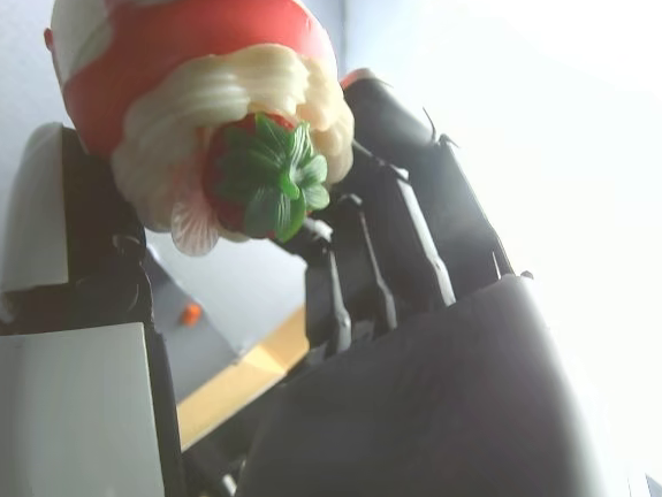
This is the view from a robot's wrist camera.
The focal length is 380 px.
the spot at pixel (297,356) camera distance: 15.8 inches
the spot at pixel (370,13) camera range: 12.9 inches
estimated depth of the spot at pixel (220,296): 9.9 inches
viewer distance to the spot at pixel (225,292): 9.9 inches
